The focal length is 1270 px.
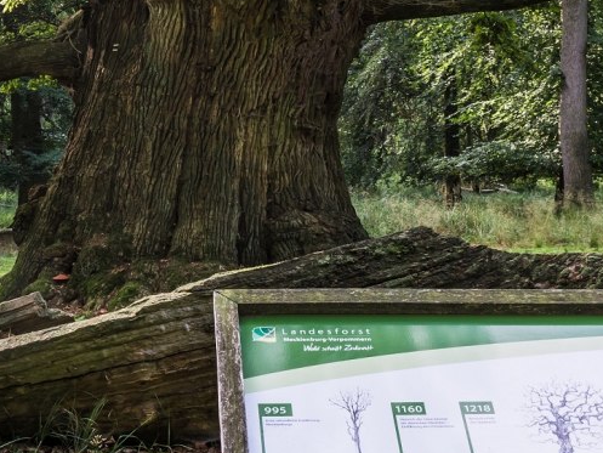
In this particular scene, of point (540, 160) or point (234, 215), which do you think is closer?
point (234, 215)

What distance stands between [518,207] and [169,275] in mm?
13180

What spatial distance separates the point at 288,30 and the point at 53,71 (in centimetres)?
254

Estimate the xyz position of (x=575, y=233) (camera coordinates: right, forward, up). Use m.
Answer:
(4.12, 19.46, -0.10)

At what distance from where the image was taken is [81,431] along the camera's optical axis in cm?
569

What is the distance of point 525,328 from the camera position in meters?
3.10

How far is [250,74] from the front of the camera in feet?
33.4

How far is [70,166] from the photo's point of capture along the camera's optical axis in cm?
1073

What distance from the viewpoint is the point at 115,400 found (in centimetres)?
581

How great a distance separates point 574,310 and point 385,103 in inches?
1114

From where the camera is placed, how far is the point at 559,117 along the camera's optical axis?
973 inches

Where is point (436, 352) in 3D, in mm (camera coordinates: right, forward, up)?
(312, 3009, -294)

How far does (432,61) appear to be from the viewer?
26.9 metres

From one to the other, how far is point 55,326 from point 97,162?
4.17 meters

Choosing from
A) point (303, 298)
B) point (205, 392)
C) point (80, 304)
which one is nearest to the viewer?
point (303, 298)

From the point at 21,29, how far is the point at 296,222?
7.53 meters

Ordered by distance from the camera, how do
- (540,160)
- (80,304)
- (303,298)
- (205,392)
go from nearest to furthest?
(303,298)
(205,392)
(80,304)
(540,160)

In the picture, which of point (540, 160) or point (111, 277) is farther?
point (540, 160)

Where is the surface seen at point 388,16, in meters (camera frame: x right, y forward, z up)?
(0.74, 10.88, 1.80)

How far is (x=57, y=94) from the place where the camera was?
3023cm

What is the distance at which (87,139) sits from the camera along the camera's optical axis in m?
10.7

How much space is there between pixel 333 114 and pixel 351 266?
14.1 feet

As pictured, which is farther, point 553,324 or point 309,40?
point 309,40
